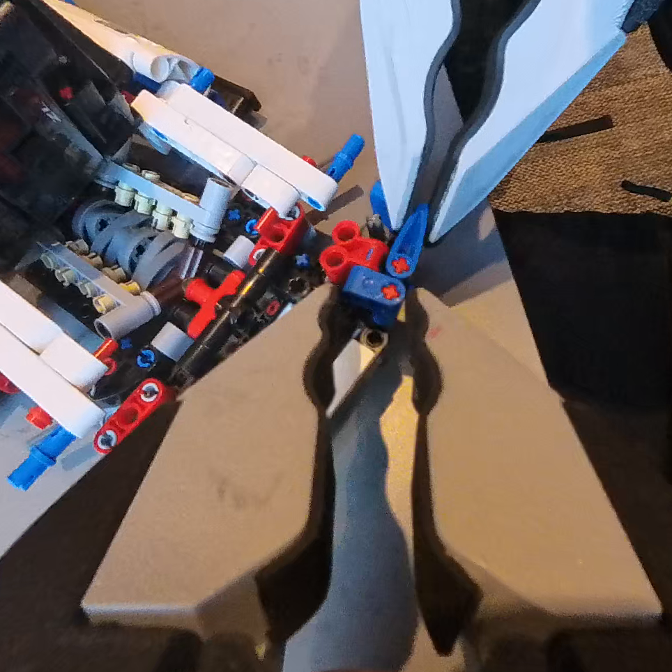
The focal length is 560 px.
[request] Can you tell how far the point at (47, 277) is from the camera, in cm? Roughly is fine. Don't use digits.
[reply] Seventeen centimetres.
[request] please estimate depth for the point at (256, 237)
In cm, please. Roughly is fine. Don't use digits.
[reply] Seventeen centimetres.
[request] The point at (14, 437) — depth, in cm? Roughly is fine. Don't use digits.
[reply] Nineteen centimetres.
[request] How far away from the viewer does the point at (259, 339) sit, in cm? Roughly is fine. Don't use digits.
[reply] Eleven centimetres.
